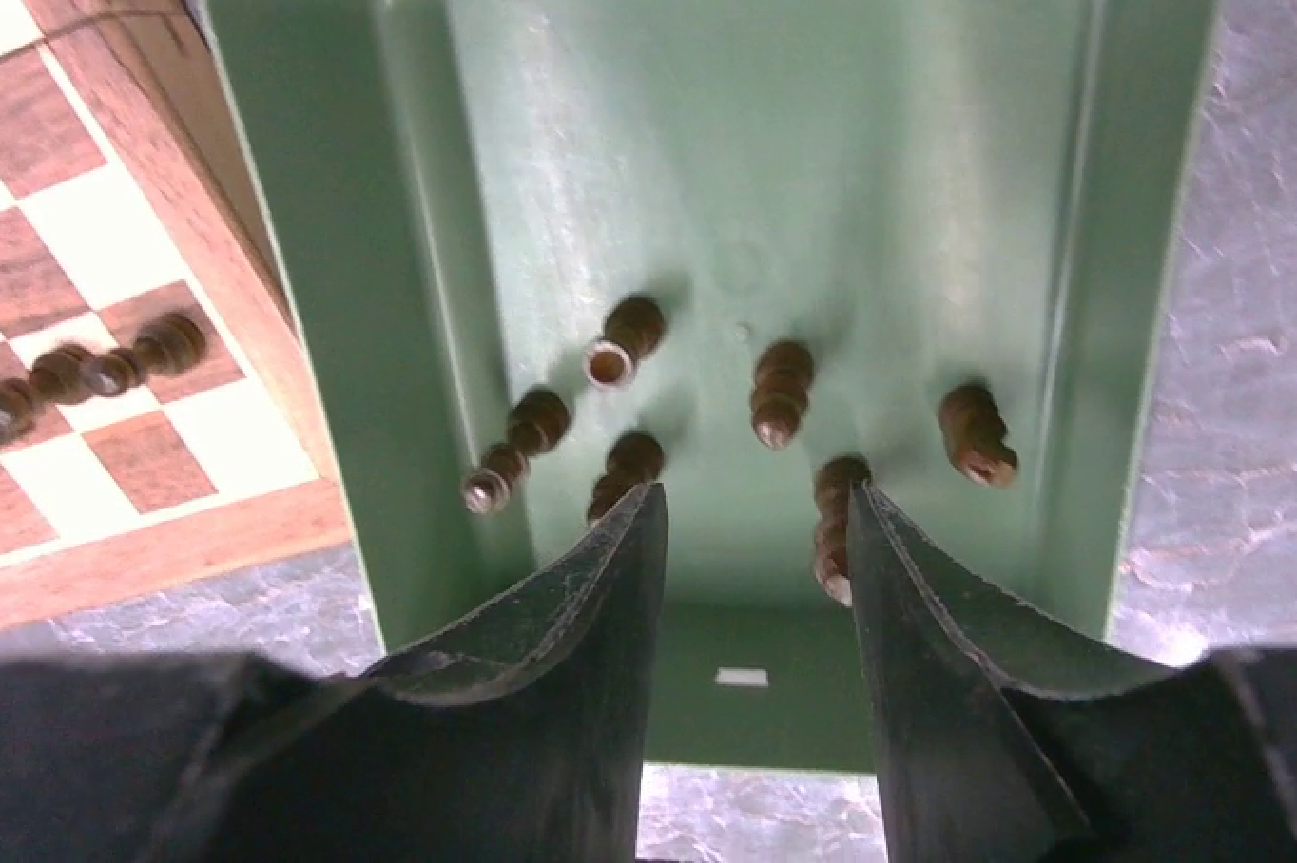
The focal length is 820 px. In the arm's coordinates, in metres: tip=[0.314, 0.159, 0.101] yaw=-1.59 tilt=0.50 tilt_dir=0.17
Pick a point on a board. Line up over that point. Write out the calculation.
Board: pixel (80, 179)
Spot straight below the gripper: (780, 387)
Offset right in the picture ≈ -0.174 m
Offset up in the picture ≈ 0.049 m
Picture right, in the arm's axes = (cos(yaw), sin(yaw)) = (cos(-1.59), sin(-1.59)) = (-0.019, -1.000)
Picture up, in the arm's axes = (-sin(yaw), cos(yaw)) = (1.000, -0.019)
Move = offset right × picture right + offset up × picture up = -0.174 × (-0.019, -1.000) + 0.049 × (1.000, -0.019) = (0.052, 0.173) m
Goal = tip + move = (0.314, 0.159) + (0.052, 0.173) = (0.366, 0.332) m
Distance to move = √(0.052² + 0.173²) = 0.181 m
Lined up before moving (within 0.02 m)? 0.181 ≥ 0.02, so no
